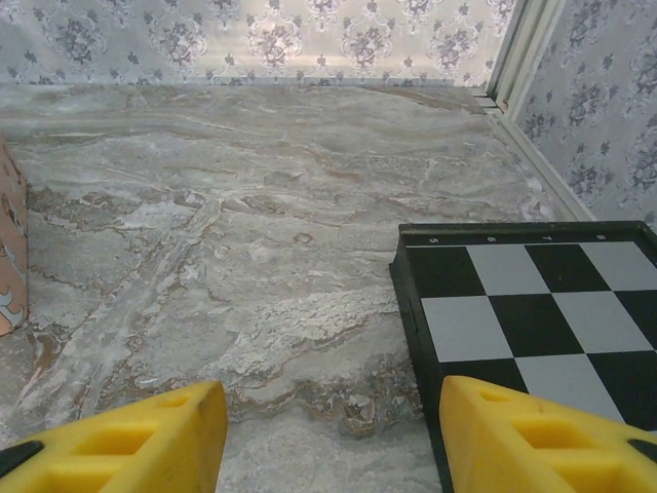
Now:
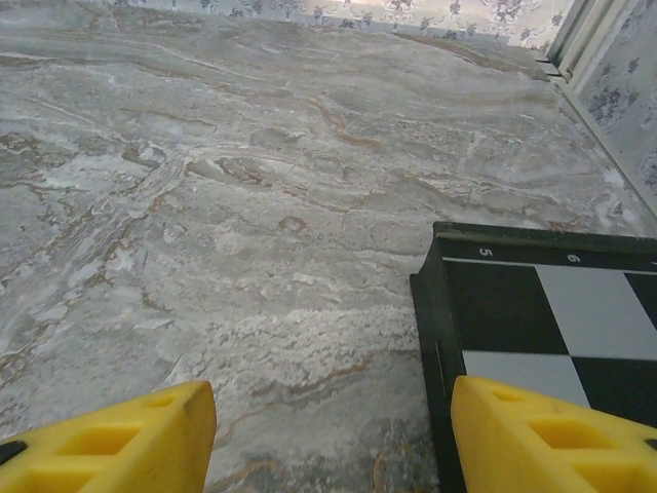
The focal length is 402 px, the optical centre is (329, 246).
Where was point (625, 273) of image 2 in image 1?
[525, 245]
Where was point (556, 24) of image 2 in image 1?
[490, 67]
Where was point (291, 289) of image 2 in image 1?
[308, 280]
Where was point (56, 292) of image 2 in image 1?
[151, 296]
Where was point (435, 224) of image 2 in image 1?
[400, 226]
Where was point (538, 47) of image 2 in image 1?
[478, 85]
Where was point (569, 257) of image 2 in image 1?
[488, 238]
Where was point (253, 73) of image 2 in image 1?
[257, 130]
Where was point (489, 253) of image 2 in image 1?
[436, 241]
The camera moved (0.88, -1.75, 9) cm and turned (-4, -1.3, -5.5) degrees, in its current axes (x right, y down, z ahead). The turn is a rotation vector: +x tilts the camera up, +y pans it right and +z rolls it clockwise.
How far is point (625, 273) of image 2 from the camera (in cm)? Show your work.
Same point in image 1: (525, 245)
Lens distortion: small
Corrected for the turn = (525, 245) rotated by (4, 1.3, 5.5) degrees = (537, 236)
Parallax in x = 537 - 625 = -88 px
Pixels from centre = 537 - 329 = 208 px
Depth = (focal length · move right - pixels from centre · move ahead) / parallax = (402 · 0.88 - 208 · 9) / (-88) = (353.76 - 1872) / (-88) = -1518.24 / (-88) = 17.3 cm
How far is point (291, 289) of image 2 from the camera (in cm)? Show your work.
Same point in image 1: (308, 280)
Lens distortion: small
Corrected for the turn = (308, 280) rotated by (4, 1.3, 5.5) degrees = (315, 250)
Parallax in y = 250 - 289 = -39 px
Pixels from centre = 250 - 246 = 4 px
Depth = (focal length · move down - pixels from centre · move ahead) / parallax = (402 · (-1.75) - 4 · 9) / (-39) = (-703.5 - 36) / (-39) = -739.5 / (-39) = 19.0 cm
